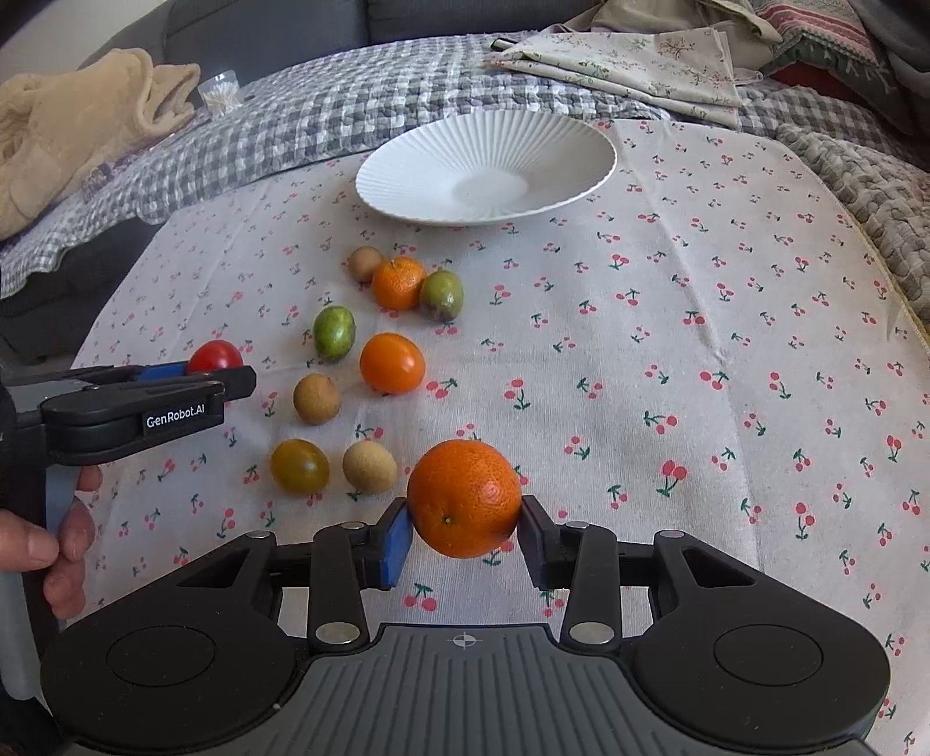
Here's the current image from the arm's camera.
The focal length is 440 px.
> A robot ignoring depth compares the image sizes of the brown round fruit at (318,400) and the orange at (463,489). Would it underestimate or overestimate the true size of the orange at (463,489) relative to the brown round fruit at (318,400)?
overestimate
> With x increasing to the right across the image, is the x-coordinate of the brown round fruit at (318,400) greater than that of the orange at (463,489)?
no
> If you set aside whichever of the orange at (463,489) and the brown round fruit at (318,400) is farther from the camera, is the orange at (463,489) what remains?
yes
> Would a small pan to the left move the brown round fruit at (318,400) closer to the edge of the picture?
no
